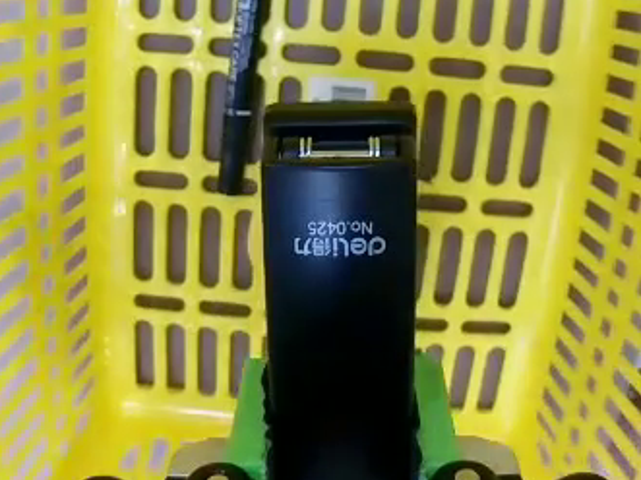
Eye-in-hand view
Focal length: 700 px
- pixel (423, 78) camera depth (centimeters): 26
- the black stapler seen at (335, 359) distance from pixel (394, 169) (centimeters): 3
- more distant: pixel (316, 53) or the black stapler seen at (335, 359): pixel (316, 53)
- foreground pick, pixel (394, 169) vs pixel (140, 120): pixel (394, 169)
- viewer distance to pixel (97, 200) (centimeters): 27
